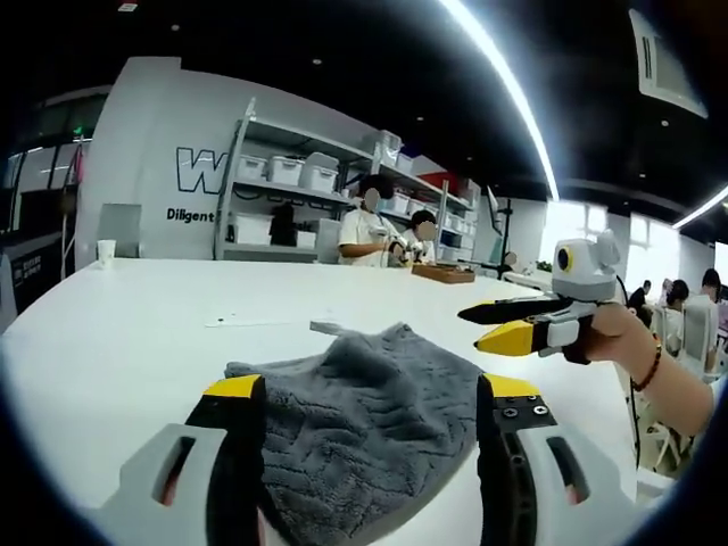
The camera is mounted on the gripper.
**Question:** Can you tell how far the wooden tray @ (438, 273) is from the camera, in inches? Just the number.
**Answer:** 46.5

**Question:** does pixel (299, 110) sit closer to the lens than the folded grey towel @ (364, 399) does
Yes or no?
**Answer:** no

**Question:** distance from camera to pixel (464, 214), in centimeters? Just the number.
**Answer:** 446.6

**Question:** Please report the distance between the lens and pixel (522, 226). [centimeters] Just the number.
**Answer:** 458.5

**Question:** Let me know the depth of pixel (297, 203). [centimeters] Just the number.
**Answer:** 266.4

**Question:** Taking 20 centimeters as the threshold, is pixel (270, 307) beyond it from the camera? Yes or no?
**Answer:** yes

